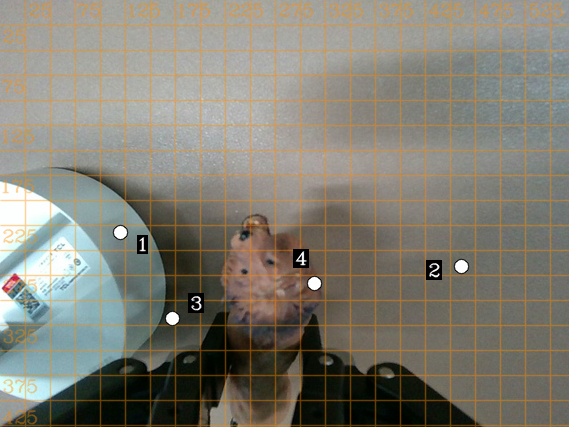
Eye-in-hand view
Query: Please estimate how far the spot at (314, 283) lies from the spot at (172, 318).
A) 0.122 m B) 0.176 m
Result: A
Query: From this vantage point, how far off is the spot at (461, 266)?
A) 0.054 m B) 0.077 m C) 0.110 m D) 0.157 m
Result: D
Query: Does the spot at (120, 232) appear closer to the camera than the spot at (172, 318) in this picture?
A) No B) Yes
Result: B
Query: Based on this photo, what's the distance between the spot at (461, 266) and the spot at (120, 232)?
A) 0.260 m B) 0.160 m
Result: B
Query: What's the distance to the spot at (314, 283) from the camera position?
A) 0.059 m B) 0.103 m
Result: B
